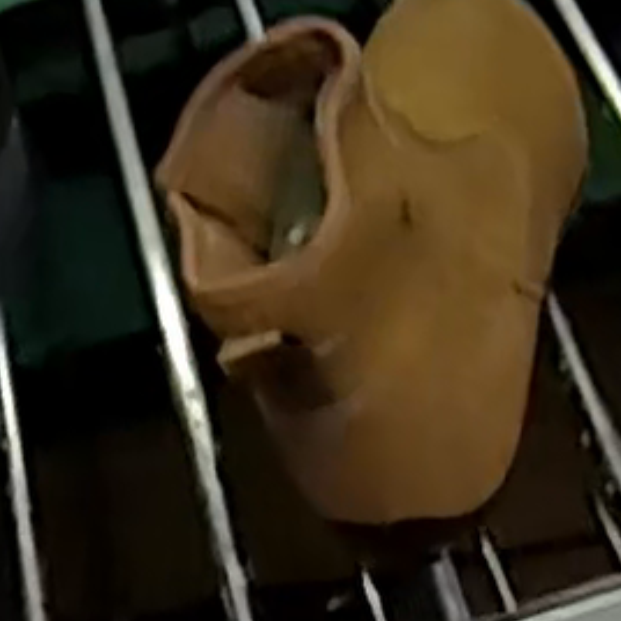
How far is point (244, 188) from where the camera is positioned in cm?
51.4

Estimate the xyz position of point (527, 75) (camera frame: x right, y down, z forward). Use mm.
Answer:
(84, -91, 603)

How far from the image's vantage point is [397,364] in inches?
19.32

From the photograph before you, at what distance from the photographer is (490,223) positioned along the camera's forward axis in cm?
53.8

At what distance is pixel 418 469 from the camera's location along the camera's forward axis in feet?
1.67

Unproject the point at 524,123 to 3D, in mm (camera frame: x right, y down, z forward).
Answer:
(79, -69, 573)

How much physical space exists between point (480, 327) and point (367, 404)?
0.06 metres

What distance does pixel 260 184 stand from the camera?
1.695 ft

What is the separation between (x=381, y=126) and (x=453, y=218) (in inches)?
1.56

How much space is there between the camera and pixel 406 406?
19.58 inches

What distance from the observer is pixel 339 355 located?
18.54 inches

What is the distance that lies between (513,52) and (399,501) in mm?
203

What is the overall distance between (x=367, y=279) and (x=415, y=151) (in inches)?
2.49

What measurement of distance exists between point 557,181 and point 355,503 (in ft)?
0.52

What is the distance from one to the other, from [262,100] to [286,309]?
0.287 ft

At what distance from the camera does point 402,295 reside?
1.614 ft

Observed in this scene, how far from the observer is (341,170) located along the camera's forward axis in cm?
47.5

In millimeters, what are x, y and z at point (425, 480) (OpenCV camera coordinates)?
(37, 55, 511)
